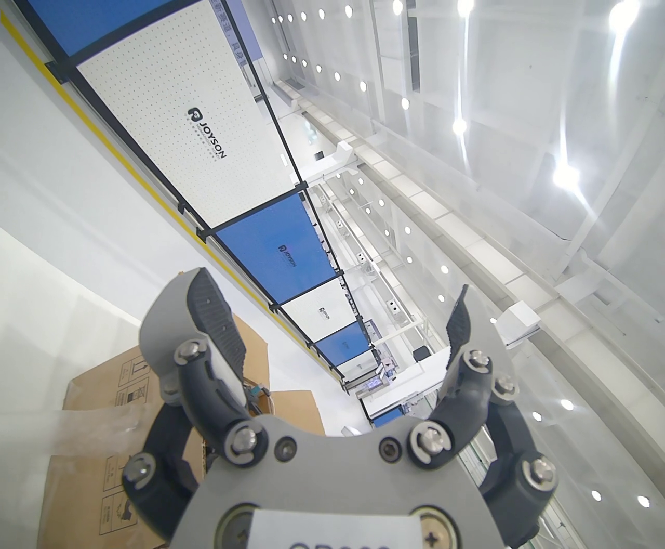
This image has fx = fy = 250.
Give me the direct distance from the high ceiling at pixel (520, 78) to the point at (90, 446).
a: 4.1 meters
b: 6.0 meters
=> b: 6.0 meters
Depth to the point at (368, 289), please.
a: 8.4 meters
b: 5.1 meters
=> a: 8.4 meters
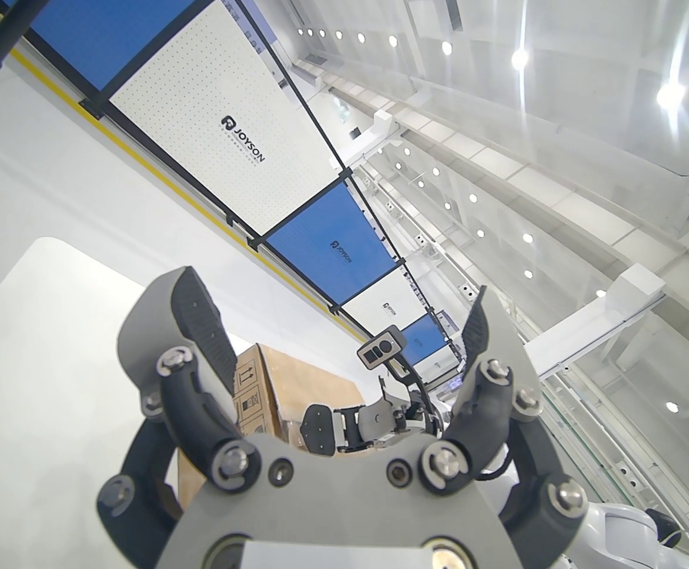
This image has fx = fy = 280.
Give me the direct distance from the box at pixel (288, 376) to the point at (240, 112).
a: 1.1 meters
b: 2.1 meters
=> b: 2.1 meters
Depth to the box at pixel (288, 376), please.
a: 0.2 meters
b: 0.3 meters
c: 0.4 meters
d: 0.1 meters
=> c: 0.4 meters
